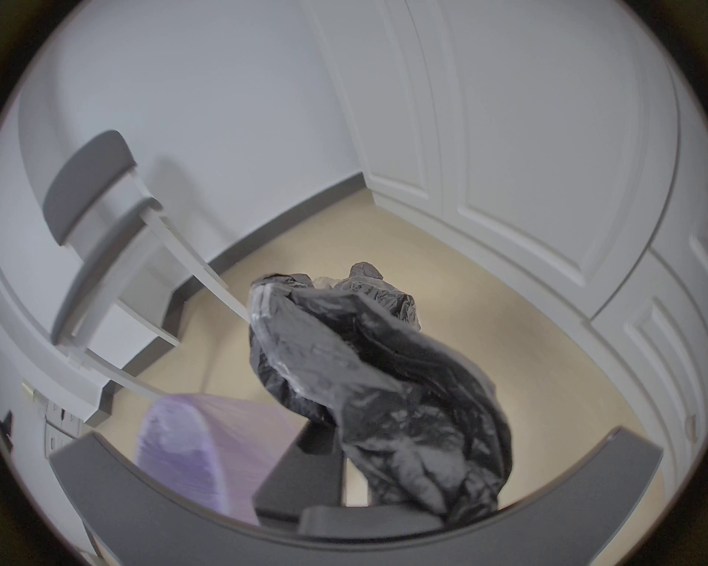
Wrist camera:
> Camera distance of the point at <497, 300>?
36.9 cm
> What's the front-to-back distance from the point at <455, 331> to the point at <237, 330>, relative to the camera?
18.8 cm
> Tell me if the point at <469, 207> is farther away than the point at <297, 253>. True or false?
false
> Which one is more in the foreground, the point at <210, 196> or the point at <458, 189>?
the point at <458, 189>
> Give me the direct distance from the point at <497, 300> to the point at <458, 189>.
25.9 cm
